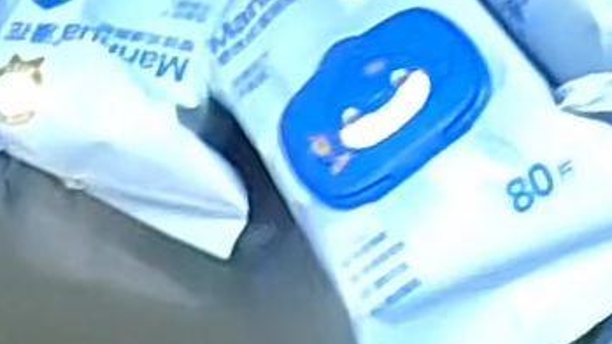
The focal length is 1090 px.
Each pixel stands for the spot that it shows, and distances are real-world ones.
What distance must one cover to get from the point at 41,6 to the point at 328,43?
14.2 centimetres

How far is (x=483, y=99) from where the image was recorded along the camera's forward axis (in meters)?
0.404

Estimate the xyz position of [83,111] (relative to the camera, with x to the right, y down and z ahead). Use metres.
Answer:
(-0.096, -0.026, 0.464)

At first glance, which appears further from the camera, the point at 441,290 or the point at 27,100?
the point at 27,100

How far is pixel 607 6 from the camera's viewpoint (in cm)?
40.0

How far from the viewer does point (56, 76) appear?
46.8cm

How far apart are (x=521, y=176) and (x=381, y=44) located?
0.076 m

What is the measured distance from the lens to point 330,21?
45.0cm

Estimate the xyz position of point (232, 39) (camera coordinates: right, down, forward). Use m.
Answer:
(-0.032, -0.057, 0.472)

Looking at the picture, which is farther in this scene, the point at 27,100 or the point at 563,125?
the point at 27,100

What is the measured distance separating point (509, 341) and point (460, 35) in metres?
0.113

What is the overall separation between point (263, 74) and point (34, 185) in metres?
0.154

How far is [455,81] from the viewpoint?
408 millimetres

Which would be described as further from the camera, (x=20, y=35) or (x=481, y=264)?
(x=20, y=35)

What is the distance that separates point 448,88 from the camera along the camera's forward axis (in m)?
0.408

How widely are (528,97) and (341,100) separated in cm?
7.1

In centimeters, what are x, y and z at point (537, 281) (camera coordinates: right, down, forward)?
(8.2, 3.9, 40.1)

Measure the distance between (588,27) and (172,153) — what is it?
6.80 inches

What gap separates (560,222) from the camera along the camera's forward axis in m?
0.391

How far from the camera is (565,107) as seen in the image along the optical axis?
39.3 centimetres

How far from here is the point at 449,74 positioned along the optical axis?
1.344 feet
